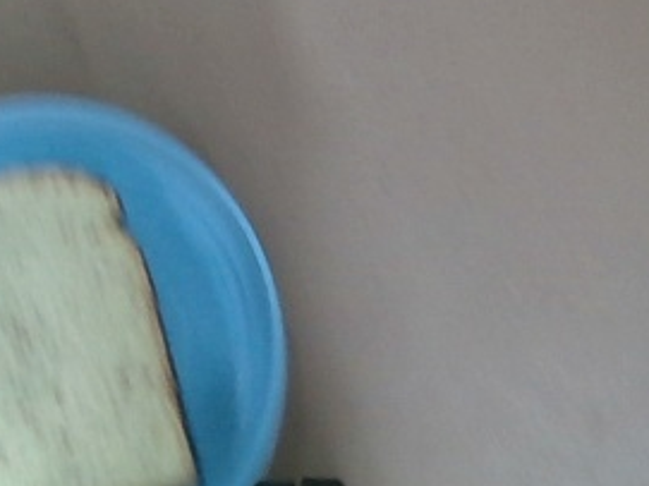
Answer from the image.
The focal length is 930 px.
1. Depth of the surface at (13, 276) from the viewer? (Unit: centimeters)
34.0 centimeters
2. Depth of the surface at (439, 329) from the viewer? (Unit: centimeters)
35.8 centimeters
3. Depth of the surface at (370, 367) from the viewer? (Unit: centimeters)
35.7 centimeters
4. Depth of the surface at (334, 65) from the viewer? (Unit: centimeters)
37.7 centimeters
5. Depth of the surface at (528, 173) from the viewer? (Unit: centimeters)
36.5 centimeters
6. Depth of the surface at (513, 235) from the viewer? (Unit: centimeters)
36.1 centimeters
